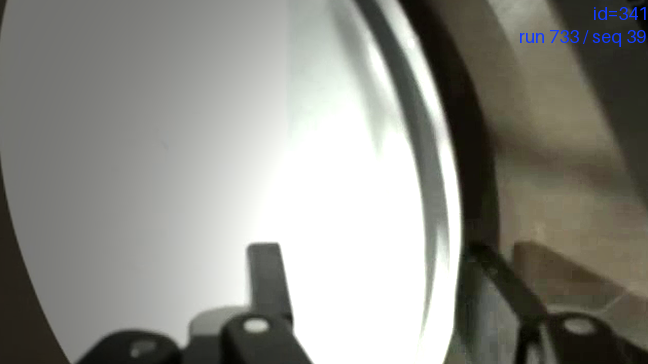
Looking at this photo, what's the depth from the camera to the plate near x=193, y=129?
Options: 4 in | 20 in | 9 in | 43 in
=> 9 in
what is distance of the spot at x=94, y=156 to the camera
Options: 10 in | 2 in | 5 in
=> 10 in
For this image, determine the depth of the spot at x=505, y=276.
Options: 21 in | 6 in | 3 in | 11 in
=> 6 in
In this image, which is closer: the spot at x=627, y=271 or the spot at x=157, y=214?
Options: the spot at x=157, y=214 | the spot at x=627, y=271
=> the spot at x=627, y=271
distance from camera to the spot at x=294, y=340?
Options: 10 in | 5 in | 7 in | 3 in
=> 5 in
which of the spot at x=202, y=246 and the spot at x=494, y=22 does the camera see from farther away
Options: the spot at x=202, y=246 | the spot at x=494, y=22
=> the spot at x=202, y=246
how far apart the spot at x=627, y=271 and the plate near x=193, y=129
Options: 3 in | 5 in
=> 5 in
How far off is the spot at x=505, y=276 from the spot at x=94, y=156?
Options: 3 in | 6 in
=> 6 in
